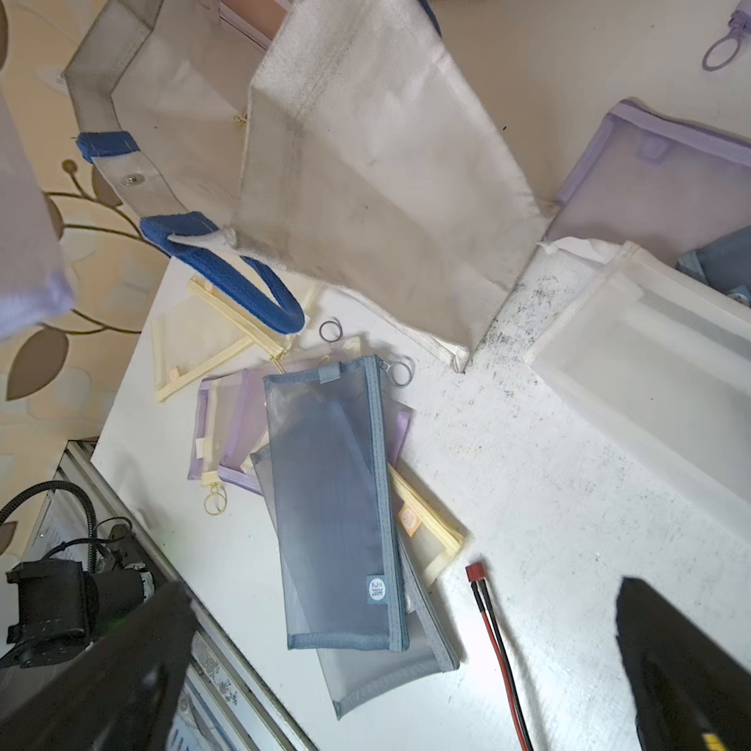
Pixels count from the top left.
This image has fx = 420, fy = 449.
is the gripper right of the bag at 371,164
yes
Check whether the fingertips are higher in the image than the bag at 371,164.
no
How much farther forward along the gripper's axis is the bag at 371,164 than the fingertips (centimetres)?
18.4 centimeters
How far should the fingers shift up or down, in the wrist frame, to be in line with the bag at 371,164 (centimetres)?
up 7.9 centimeters
